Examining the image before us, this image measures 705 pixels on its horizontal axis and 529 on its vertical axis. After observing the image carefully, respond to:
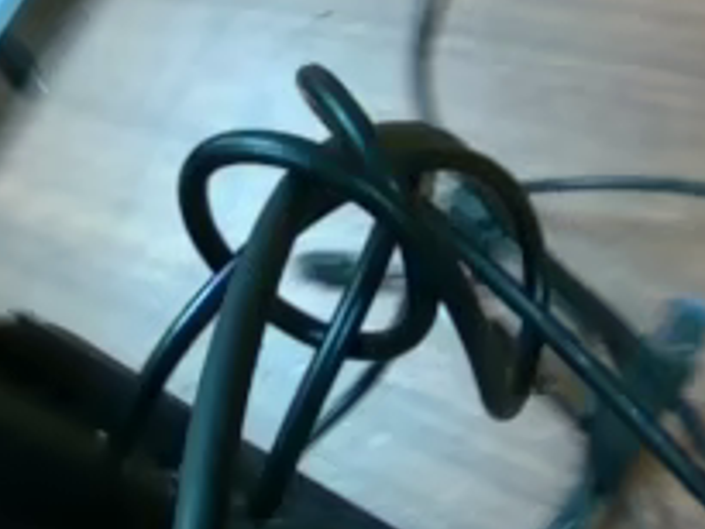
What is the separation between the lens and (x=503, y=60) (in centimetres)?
35.6

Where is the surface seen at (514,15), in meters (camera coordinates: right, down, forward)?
(0.049, -0.078, 0.360)

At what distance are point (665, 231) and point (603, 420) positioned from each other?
5.4cm

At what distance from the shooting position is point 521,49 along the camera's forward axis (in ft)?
1.162

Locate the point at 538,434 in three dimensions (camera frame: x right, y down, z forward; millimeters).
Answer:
(48, 46, 313)

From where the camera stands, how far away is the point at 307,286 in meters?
0.354

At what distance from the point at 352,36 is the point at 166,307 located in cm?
11.2

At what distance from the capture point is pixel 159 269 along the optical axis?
0.384 m

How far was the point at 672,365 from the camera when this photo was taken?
0.305 meters

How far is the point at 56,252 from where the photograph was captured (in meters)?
0.406

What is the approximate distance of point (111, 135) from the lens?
16.32 inches

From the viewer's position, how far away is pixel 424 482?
0.321m

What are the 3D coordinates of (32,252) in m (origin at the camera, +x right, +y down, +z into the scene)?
(-0.122, -0.005, 0.411)

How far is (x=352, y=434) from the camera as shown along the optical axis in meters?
0.334
